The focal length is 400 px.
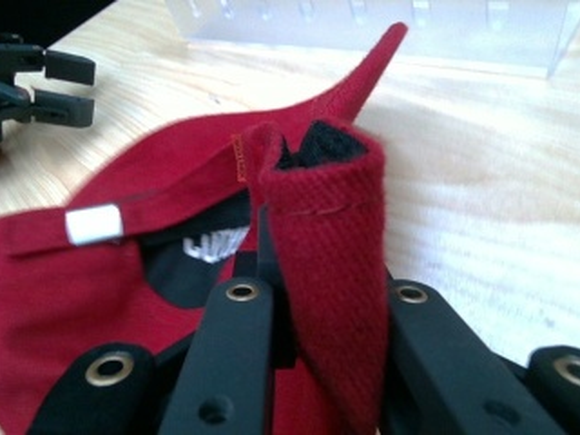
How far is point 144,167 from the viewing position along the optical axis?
247mm

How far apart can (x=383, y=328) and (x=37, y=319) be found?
0.187m

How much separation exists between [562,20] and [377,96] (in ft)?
0.303

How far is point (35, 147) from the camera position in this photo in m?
0.325

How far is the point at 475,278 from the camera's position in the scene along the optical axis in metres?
0.157

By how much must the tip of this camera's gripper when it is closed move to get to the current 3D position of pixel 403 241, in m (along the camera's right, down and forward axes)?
(0.046, 0.004, 0.063)

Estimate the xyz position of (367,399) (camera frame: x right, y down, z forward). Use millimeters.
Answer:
(14, 32, 70)

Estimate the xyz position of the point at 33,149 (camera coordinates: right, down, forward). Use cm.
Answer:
(-21.9, -5.8, 32.4)

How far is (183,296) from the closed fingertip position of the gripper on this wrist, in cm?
10.2

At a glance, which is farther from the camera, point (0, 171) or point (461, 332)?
point (0, 171)

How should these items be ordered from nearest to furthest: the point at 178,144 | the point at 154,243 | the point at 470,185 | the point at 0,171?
the point at 470,185, the point at 154,243, the point at 178,144, the point at 0,171

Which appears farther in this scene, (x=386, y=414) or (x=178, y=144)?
(x=178, y=144)

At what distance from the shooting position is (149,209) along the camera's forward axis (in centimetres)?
21.1

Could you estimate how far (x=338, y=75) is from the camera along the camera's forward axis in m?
0.265

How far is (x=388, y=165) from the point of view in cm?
20.4

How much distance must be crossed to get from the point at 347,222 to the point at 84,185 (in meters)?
0.238

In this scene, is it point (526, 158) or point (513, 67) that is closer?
point (526, 158)

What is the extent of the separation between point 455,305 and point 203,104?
221mm

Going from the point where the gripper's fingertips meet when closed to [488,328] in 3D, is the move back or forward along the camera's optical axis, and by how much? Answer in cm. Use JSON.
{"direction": "forward", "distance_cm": 3.2}

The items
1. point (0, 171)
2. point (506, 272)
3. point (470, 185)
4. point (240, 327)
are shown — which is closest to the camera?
point (240, 327)

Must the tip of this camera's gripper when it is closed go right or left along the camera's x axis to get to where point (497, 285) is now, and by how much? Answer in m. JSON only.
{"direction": "right", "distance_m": 0.076}

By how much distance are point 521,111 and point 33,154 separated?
351 millimetres

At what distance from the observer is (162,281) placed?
199 mm

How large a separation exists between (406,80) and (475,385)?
21.9 cm

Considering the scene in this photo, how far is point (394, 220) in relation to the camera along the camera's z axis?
0.601ft

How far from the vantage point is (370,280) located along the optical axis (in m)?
0.066

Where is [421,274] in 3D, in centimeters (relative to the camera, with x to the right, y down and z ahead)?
(5.4, 2.3, 16.4)
